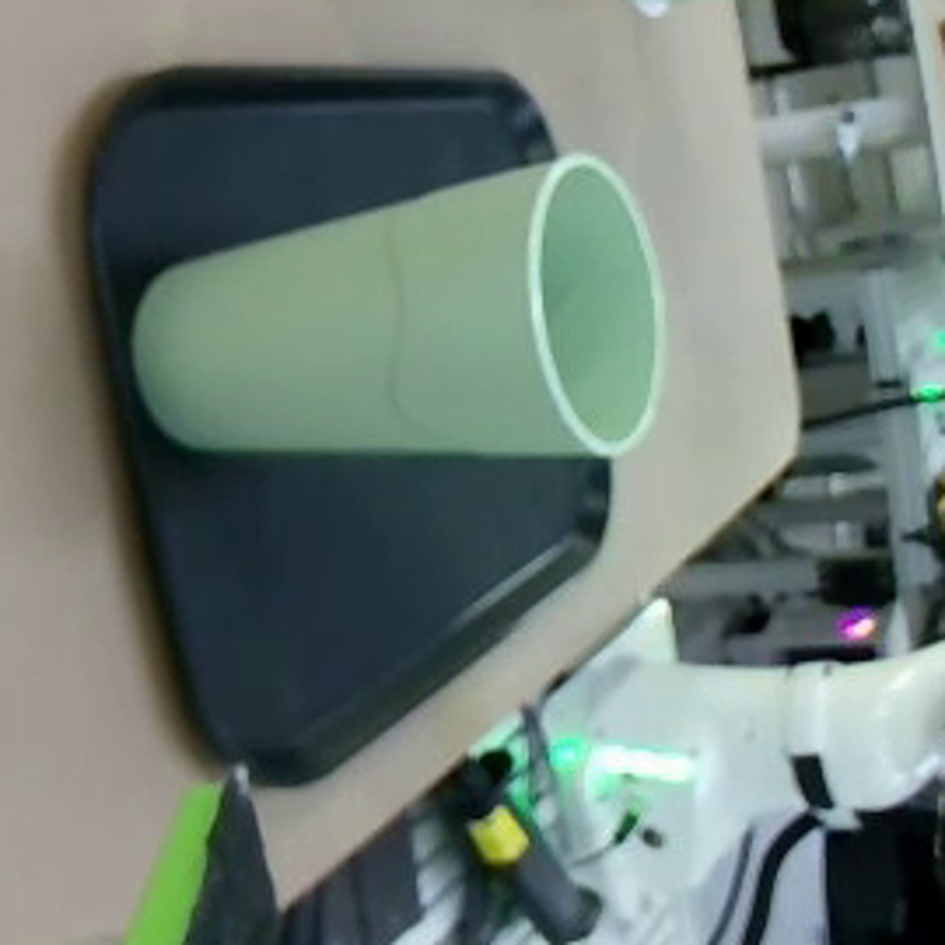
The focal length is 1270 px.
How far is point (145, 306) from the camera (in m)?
0.415
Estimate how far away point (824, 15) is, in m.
3.015
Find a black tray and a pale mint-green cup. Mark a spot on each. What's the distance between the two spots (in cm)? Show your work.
Black tray: pixel (334, 586), depth ≈ 49.3 cm
Pale mint-green cup: pixel (484, 316), depth ≈ 33.2 cm
Offset in the image plane ≈ 12.4 cm
Depth offset = 49.3 - 33.2 = 16.1 cm
Distance = √(offset in the image plane² + depth offset²) = √(12.4² + 16.1²) = 20.3 cm
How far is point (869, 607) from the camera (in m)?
2.478
